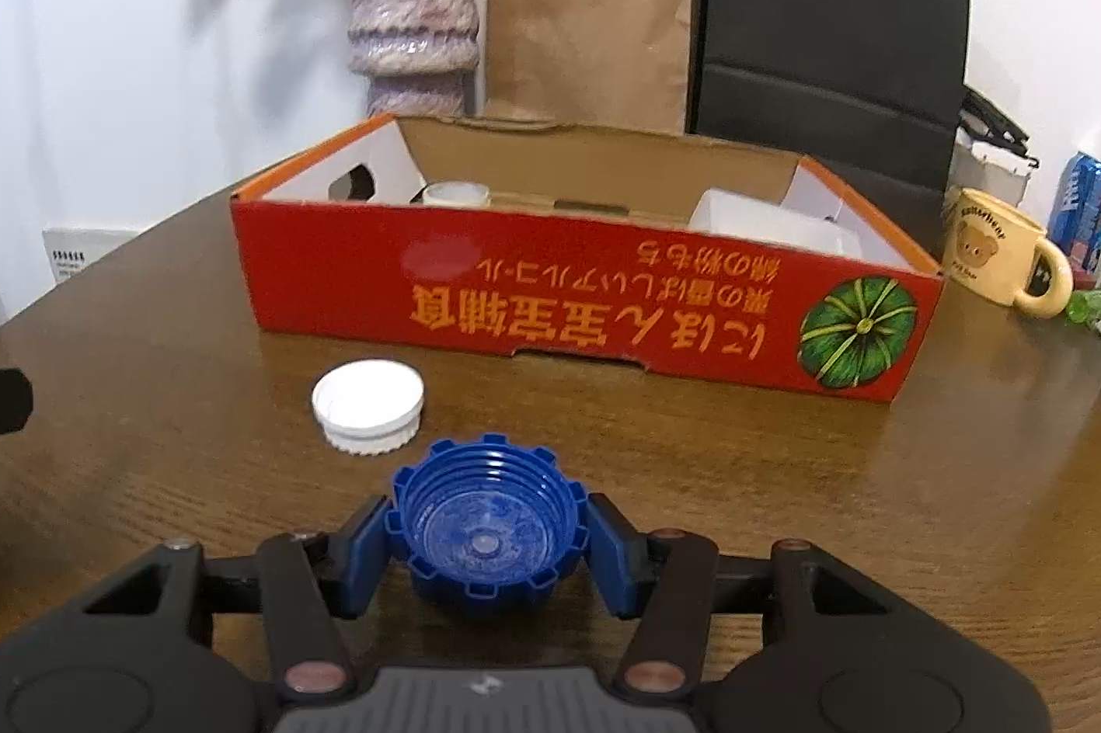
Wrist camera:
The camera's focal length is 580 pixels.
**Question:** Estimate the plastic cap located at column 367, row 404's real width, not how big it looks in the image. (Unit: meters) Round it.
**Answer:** 0.04

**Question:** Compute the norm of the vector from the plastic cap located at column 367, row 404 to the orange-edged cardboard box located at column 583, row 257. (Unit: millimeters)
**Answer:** 99

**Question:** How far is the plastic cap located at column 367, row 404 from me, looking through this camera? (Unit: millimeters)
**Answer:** 202

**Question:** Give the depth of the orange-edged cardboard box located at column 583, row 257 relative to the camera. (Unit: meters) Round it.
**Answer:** 0.22

